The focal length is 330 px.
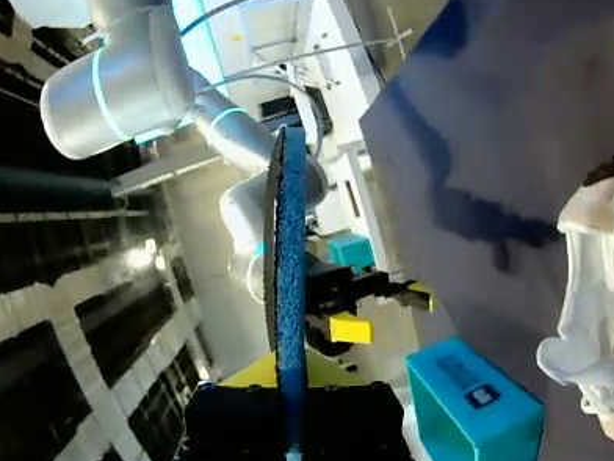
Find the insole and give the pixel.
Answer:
(287,257)

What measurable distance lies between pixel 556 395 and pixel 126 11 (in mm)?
788

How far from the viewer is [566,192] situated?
0.970ft

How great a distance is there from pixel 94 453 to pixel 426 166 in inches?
220.35

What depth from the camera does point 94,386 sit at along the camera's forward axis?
4.139m

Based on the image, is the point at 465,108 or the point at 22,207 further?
the point at 22,207

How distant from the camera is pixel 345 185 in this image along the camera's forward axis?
5.666ft

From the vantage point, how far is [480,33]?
0.341 metres

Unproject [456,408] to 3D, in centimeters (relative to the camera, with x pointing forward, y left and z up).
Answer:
(48.9, -27.0, -31.9)

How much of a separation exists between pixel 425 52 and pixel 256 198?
388 mm

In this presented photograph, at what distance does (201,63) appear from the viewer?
5.597ft

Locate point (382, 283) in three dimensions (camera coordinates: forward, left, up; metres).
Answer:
(0.406, -0.096, -0.066)

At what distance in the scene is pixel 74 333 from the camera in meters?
4.216

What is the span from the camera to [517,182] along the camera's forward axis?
0.385m

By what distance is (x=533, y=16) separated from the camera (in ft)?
0.786

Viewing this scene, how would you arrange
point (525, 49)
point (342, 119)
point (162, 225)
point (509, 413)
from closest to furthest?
point (525, 49)
point (509, 413)
point (342, 119)
point (162, 225)

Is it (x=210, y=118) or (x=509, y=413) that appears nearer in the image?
(x=509, y=413)

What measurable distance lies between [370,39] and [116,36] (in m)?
2.566
